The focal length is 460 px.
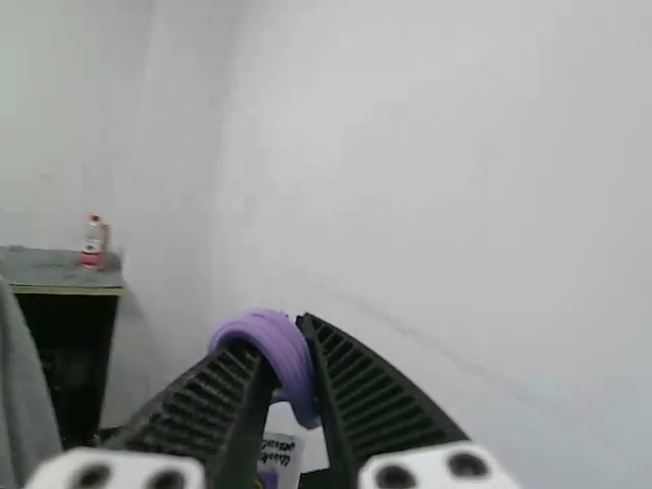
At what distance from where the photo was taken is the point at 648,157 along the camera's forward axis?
1.583ft

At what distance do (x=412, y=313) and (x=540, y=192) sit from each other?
284mm

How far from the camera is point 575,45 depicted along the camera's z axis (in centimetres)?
57.1

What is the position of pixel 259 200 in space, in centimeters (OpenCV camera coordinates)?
(-18.1, -12.1, 138.7)

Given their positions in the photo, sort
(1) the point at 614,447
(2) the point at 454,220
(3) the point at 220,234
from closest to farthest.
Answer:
(1) the point at 614,447 < (2) the point at 454,220 < (3) the point at 220,234

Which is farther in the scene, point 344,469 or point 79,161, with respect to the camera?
point 79,161

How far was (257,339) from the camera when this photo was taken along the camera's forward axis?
0.372 ft

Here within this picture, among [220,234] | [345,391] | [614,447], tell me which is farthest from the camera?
[220,234]

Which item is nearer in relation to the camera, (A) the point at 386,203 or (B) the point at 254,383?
(B) the point at 254,383

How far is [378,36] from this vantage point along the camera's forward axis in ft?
3.114

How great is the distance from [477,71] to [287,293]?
675 millimetres

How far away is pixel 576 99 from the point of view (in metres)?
0.561

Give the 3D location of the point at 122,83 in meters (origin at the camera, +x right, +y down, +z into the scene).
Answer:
(-0.767, -0.614, 1.807)

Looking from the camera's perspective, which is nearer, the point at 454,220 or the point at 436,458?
the point at 436,458

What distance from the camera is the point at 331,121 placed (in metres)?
1.070

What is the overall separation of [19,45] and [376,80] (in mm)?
1463

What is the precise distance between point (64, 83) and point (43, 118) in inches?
6.15

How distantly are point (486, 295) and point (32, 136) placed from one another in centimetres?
176.7

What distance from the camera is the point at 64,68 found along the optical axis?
1.734 metres

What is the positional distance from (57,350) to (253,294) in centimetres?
99.3

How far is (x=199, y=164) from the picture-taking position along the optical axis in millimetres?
1788

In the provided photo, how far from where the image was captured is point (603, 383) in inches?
19.51

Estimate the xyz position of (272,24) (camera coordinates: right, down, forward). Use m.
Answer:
(-0.147, -0.678, 1.455)
